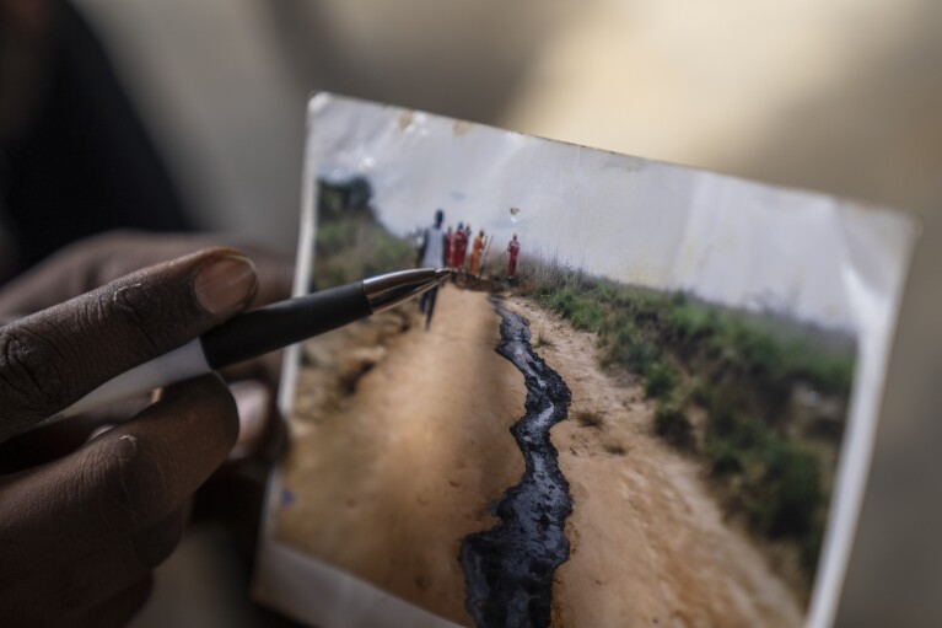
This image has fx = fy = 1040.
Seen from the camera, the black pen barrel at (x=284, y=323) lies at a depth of 235 mm.
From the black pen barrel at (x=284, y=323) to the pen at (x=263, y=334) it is 6 mm.
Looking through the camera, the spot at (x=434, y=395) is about 235 mm away.
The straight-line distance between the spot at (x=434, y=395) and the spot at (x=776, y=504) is 78 mm.
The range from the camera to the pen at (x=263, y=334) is 237 mm.
